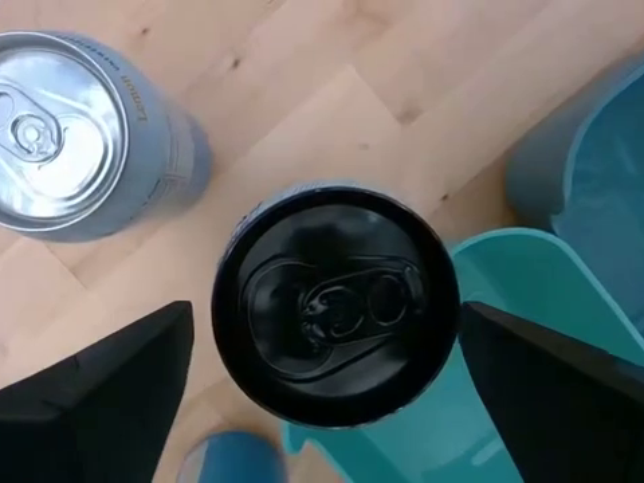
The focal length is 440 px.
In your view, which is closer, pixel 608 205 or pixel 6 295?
pixel 6 295

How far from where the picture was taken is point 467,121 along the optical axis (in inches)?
9.87

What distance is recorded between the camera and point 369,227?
0.097 m

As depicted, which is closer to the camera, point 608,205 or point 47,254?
point 47,254

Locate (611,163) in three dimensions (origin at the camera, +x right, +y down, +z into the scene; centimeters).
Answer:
(16.7, -4.5, 26.1)

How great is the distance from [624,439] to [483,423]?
0.232m

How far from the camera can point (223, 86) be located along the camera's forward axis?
234 mm

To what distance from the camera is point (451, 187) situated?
25.4 centimetres

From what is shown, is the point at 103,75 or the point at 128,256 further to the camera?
the point at 128,256

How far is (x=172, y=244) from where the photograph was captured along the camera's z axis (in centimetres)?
24.2

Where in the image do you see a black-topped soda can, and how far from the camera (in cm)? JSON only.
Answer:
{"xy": [334, 307], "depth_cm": 9.7}

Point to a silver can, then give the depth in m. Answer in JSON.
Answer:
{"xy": [38, 128], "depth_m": 0.116}

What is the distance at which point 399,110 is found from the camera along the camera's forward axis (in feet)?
0.808

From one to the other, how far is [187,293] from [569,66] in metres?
0.252

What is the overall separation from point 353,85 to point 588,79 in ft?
0.440

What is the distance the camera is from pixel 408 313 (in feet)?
0.328

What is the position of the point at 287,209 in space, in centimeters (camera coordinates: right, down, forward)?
(-0.8, -0.7, 9.4)

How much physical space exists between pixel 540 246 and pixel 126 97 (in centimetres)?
16.6

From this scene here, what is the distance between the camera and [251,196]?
0.243 meters
